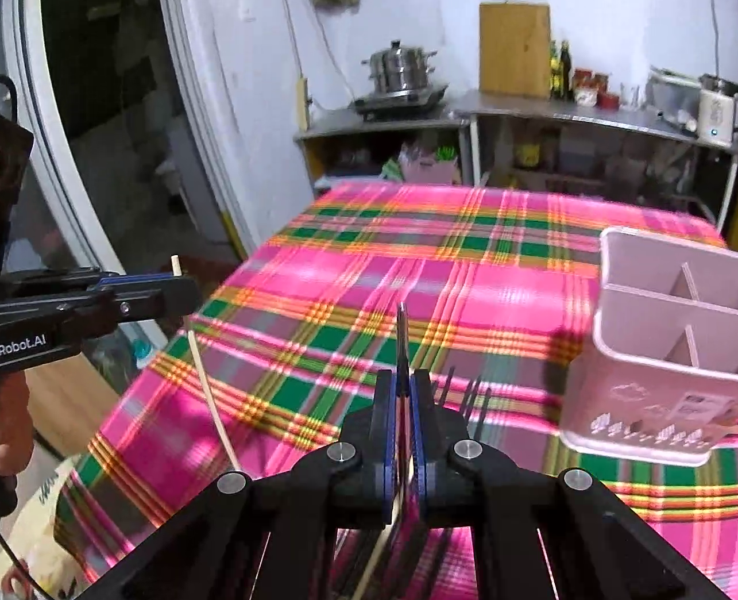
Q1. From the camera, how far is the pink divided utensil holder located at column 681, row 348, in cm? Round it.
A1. The pink divided utensil holder located at column 681, row 348 sits about 17 centimetres away.

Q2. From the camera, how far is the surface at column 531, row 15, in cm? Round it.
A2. The surface at column 531, row 15 sits about 99 centimetres away.

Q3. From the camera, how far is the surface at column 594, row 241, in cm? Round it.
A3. The surface at column 594, row 241 sits about 41 centimetres away.

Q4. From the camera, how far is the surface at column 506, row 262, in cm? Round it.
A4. The surface at column 506, row 262 sits about 41 centimetres away.

